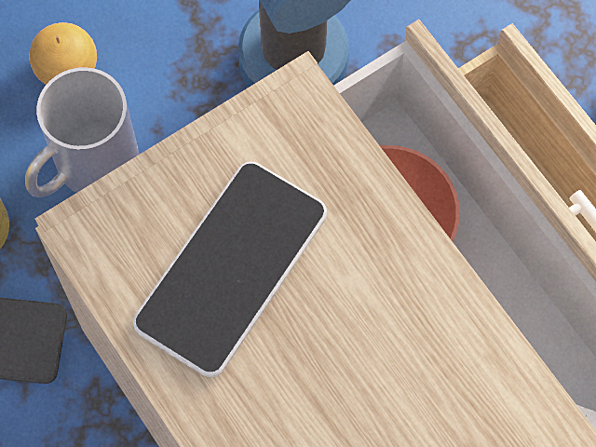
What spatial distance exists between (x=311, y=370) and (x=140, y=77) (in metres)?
0.462

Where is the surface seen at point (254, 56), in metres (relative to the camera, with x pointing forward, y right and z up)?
(1.403, -0.039, 0.152)

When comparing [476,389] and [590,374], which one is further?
[590,374]

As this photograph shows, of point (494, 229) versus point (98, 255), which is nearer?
point (98, 255)

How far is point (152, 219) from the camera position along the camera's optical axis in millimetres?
1108

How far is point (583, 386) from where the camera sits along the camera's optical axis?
3.902ft

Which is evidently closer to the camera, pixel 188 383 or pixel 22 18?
pixel 188 383

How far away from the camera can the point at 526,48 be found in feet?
4.295

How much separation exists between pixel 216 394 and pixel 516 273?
289 millimetres

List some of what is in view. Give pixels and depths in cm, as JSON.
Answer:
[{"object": "mug", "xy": [82, 122], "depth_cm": 140.9}]

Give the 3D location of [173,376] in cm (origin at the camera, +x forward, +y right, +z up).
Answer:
(106.8, -8.6, -10.6)

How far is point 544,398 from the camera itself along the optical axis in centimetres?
106.2

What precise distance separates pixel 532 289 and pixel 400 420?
0.213 metres

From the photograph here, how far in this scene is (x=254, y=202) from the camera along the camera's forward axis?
1.104 m

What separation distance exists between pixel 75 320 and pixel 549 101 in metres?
0.452

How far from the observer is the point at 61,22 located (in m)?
1.403

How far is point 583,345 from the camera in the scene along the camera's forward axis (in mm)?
1200

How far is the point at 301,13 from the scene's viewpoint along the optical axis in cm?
126.0
